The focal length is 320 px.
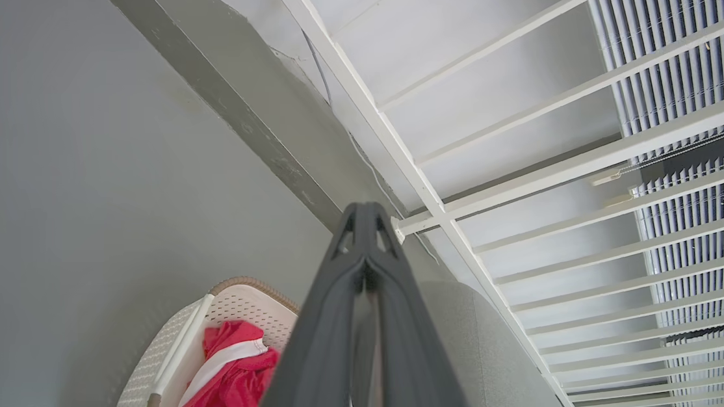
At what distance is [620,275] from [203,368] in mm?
1344

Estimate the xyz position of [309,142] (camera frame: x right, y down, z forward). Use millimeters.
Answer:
(-134, -157, 802)

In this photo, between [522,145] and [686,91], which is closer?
[686,91]

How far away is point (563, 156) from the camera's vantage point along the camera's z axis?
1.05m

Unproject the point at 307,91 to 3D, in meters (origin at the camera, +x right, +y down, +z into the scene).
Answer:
(-0.156, -0.316, 0.885)

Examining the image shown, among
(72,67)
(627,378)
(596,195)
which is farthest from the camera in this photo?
(627,378)

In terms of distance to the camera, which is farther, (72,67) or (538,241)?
(538,241)

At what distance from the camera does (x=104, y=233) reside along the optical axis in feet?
1.37

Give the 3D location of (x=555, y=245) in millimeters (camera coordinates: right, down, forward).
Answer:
(693, 150, 1153)

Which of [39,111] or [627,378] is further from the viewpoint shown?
[627,378]

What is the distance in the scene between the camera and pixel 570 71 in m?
0.88

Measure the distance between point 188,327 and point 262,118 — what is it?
1.525ft

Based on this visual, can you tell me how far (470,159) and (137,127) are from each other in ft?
3.14

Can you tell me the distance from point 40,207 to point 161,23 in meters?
0.39

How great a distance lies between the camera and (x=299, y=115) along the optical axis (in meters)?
0.81

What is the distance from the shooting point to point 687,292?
3.544ft

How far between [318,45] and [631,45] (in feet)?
2.16

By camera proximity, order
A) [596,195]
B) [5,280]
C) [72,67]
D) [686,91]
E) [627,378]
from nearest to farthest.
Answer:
[5,280], [72,67], [686,91], [596,195], [627,378]

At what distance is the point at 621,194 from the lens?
35.99 inches

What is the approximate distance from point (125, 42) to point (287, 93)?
0.35 m

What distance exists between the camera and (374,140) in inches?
41.90

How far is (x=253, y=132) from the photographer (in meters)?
0.69

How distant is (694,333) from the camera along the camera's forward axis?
118.0 cm
